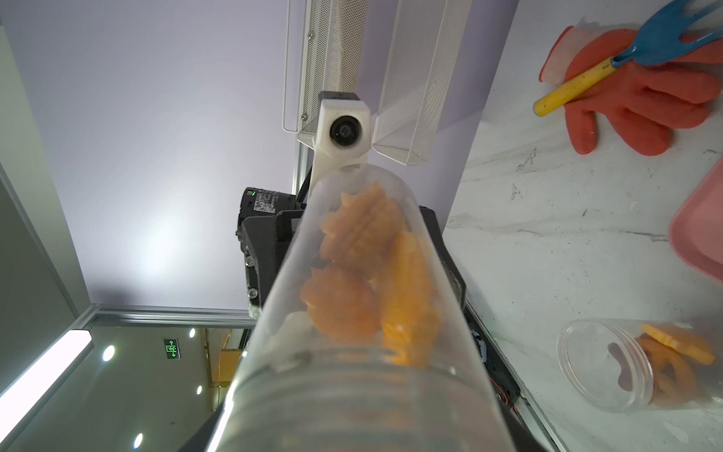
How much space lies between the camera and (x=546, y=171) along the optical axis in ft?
1.35

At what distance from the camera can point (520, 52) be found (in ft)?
1.58

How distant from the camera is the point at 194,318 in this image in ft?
2.48

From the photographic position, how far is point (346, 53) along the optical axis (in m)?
0.40

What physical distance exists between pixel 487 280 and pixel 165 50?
75.9 centimetres

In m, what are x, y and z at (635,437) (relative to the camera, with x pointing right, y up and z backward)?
(0.291, -0.210, -0.285)

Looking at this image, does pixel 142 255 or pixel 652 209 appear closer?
pixel 652 209

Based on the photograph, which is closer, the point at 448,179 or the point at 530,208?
the point at 530,208

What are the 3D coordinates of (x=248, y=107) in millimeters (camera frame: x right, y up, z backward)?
(-244, 239, -545)

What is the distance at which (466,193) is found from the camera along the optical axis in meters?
0.62

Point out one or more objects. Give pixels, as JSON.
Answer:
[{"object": "clear plastic jar", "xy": [350, 393]}]

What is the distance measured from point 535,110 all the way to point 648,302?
27.4cm

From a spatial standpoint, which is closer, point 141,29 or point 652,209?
point 652,209

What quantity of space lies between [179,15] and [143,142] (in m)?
0.25

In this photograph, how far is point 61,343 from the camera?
58.8 cm

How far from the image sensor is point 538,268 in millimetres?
411

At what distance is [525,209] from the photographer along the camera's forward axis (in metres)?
0.45

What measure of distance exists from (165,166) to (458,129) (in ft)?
2.28
